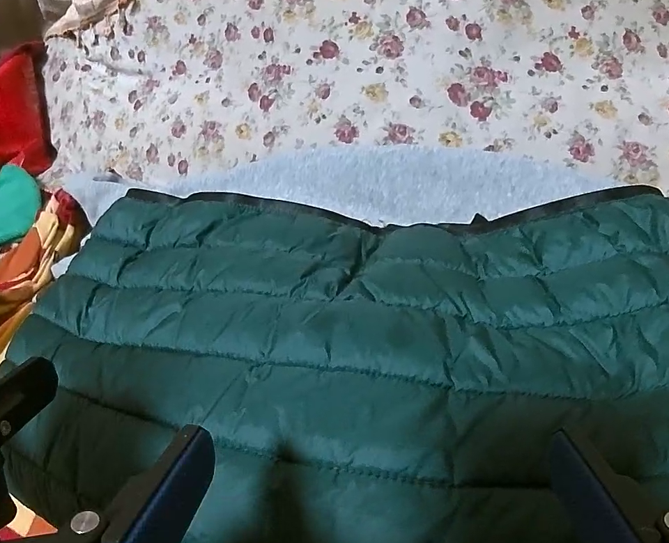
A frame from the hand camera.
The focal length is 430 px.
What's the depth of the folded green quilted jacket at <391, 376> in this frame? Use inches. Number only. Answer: 6.4
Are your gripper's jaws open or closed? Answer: Open.
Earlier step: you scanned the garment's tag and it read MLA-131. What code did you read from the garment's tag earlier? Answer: MLA-131.
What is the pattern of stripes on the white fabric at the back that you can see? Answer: It's floral, not striped.
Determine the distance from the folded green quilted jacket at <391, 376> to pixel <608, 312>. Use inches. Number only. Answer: 4.5
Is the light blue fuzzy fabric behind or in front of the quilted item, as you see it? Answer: Behind
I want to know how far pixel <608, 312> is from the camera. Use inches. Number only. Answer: 7.0
